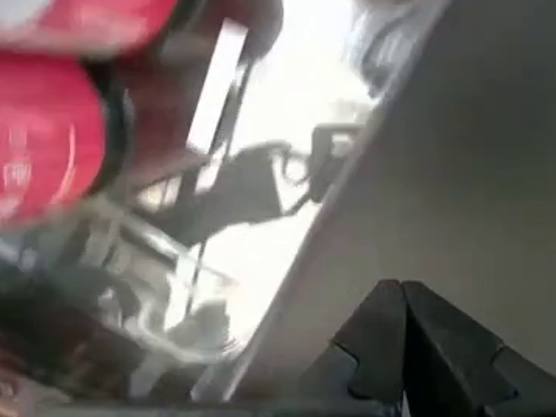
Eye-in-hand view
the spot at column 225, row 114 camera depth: 0.195 m
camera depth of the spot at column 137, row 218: 0.221 m
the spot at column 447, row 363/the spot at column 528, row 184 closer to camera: The spot at column 447, row 363
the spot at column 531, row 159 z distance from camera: 0.162 m
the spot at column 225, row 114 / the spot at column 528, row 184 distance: 0.113 m
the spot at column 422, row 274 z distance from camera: 0.185 m
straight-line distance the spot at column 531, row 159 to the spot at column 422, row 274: 0.058 m
